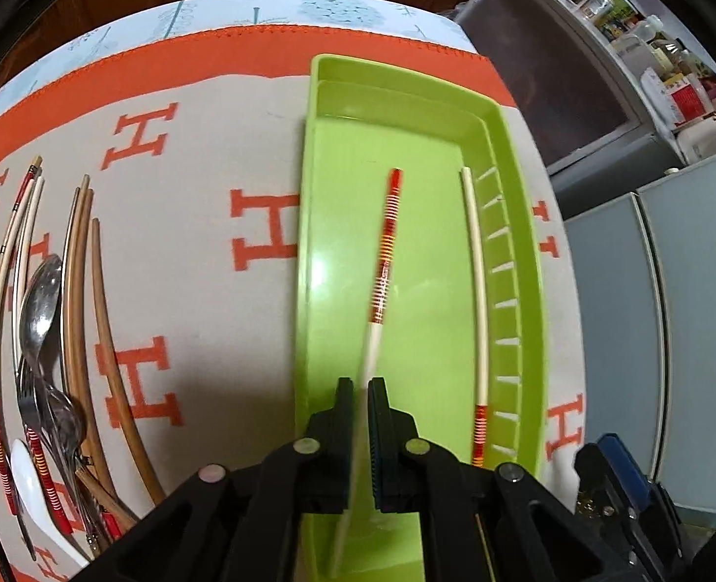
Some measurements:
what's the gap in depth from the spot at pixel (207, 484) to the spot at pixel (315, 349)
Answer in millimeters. 87 mm
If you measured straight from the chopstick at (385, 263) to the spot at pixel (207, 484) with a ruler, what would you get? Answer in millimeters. 131 mm
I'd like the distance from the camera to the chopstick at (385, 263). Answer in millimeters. 161 mm
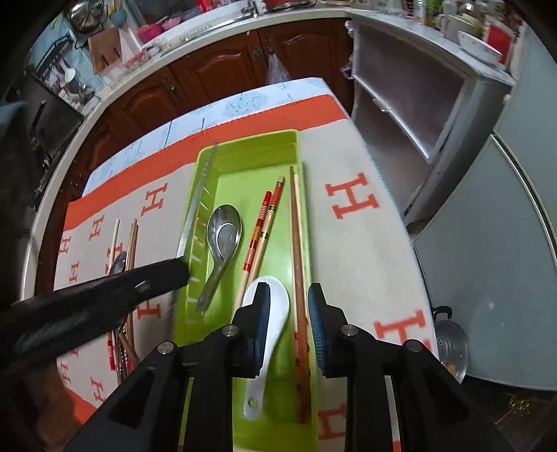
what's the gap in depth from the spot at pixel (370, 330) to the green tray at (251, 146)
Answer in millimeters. 64 mm
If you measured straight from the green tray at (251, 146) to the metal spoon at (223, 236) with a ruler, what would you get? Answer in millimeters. 108 mm
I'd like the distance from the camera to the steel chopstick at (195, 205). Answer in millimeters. 210 mm
